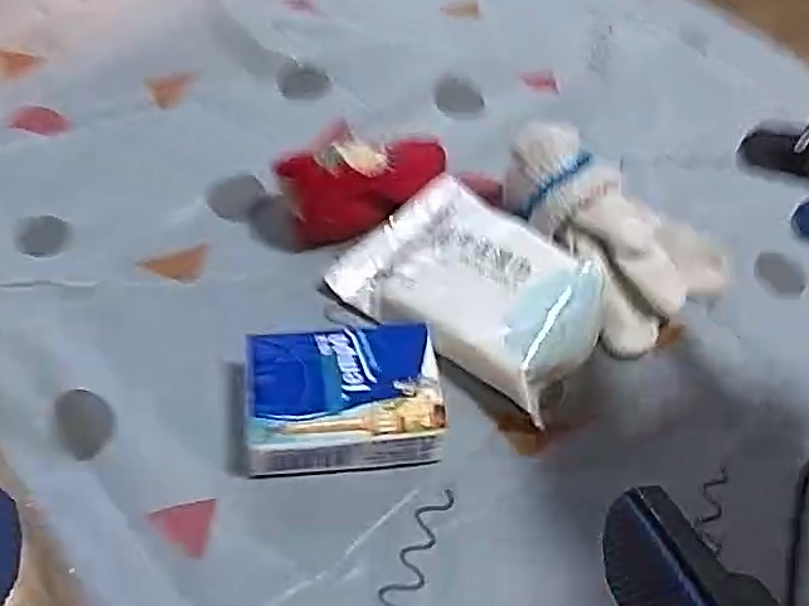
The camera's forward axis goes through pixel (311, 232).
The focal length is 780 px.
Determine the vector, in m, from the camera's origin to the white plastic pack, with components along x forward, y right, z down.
(0.324, 0.065, 0.004)
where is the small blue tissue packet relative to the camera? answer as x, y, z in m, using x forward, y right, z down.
(0.286, 0.013, 0.051)
